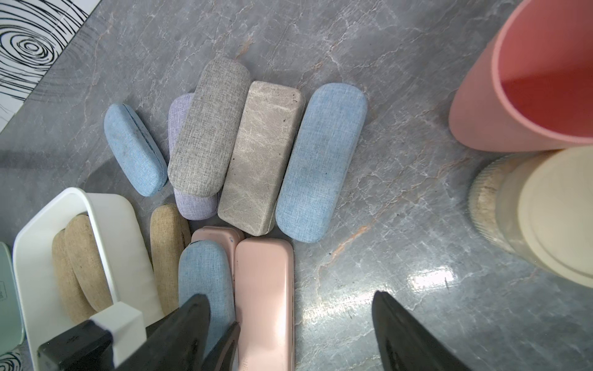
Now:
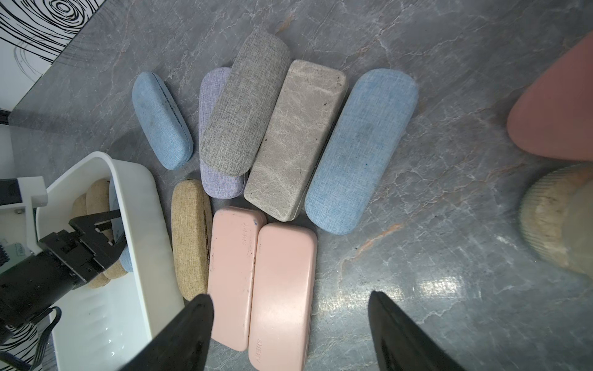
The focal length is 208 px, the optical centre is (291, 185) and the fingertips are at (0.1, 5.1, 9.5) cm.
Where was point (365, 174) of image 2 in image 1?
[326, 183]
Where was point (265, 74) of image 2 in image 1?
[226, 97]
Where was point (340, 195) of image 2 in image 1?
[306, 205]
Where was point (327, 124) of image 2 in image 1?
[288, 139]
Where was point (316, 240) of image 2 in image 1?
[292, 250]
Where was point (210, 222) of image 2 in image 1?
[188, 245]
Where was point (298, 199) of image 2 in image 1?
[270, 213]
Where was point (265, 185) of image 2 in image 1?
[236, 202]
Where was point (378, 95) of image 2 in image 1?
[330, 108]
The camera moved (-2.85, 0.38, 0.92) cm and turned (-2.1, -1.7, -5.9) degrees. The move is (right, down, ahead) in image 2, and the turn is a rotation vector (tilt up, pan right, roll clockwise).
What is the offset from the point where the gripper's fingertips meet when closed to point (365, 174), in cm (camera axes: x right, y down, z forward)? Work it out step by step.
In image 1: (326, 183)
Lens distortion: small
Corrected for the turn = (326, 183) rotated by (2.1, 1.7, 5.9) degrees = (333, 179)
Shift in x = 333 - 365 = -32 px
Pixels from centre = 333 - 291 = 42 px
Depth = (focal length * move right - pixels from centre * move ahead) / shift = (208 * (-2.85) - 42 * 0.92) / (-32) = (-592.8 - 38.64) / (-32) = -631.44 / (-32) = 19.7 cm
Right of the camera: about 7.1 cm
Down from the camera: about -0.9 cm
Offset = (right, down, depth) - fingertips = (7.1, -0.9, 19.7) - (0.1, 5.1, 9.5) = (7.0, -6.0, 10.2) cm
Between the fingers? no
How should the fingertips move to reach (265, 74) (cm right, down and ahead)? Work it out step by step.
In image 1: (226, 97)
Lens distortion: small
Corrected for the turn = (226, 97) rotated by (2.1, 1.7, 5.9) degrees = (241, 83)
Shift in x = 241 - 265 = -24 px
Pixels from centre = 241 - 291 = -50 px
Depth = (focal length * move right - pixels from centre * move ahead) / shift = (208 * (-2.85) - (-50) * 0.92) / (-24) = (-592.8 - (-46)) / (-24) = -546.8 / (-24) = 22.8 cm
Right of the camera: about -2.8 cm
Down from the camera: about -11.3 cm
Offset = (right, down, depth) - fingertips = (-2.8, -11.3, 22.8) - (0.1, 5.1, 9.5) = (-2.9, -16.4, 13.3) cm
Between the fingers? no
